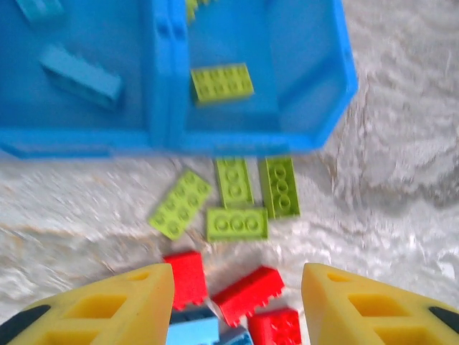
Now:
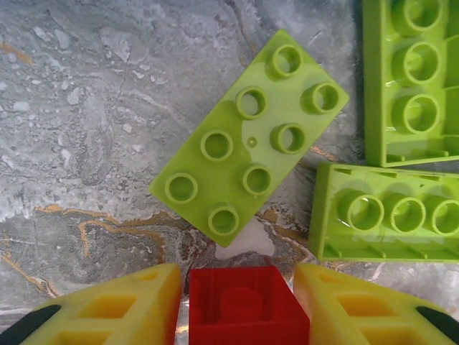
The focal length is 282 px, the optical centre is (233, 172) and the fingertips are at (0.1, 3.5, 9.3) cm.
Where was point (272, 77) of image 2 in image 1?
[186, 182]
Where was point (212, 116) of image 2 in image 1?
[168, 196]
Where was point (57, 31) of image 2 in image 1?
[115, 173]
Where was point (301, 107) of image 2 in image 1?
[196, 191]
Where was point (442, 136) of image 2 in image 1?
[246, 197]
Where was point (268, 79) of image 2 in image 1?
[185, 183]
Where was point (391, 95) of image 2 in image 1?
[227, 186]
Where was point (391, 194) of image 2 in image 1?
[231, 218]
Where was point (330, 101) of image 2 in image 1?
[206, 189]
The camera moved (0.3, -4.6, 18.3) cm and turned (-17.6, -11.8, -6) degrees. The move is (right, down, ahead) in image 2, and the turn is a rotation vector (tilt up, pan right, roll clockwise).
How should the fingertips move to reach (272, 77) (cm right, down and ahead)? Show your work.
Same point in image 1: (186, 182)
Lens distortion: small
Corrected for the turn = (186, 182) rotated by (17.6, 11.8, 6) degrees = (248, 92)
Disparity in x = 248 − 272 = -24 px
Pixels from centre = 248 − 233 = 15 px
Depth = (focal length × move right − pixels from centre × move ahead) / disparity = (282 × 0.3 − 15 × 18.3) / (-24) = (84.6 − 274.5) / (-24) = -189.9 / (-24) = 7.9 cm
Right of the camera = (x − centre x) × depth / focal length = (272 − 233) × 7.9 / 282 = 1.1 cm
Down from the camera = (y − centre y) × depth / focal length = (77 − 172) × 7.9 / 282 = -2.7 cm
Offset = (right, down, depth) − fingertips = (1.1, -2.7, 7.9) − (0.1, 3.5, 9.3) = (1.0, -6.2, -1.4) cm
Between the fingers? no
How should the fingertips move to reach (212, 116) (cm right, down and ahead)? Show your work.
Same point in image 1: (168, 196)
Lens distortion: small, but the shift is too small to rely on once the turn is undone
Depth ≈ 8.4 cm
Right of the camera = (x − centre x) × depth / focal length = (212 − 233) × 8.4 / 282 = -0.6 cm
Down from the camera = (y − centre y) × depth / focal length = (116 − 172) × 8.4 / 282 = -1.7 cm
Offset = (right, down, depth) − fingertips = (-0.6, -1.7, 8.4) − (0.1, 3.5, 9.3) = (-0.7, -5.2, -0.9) cm
Between the fingers? no
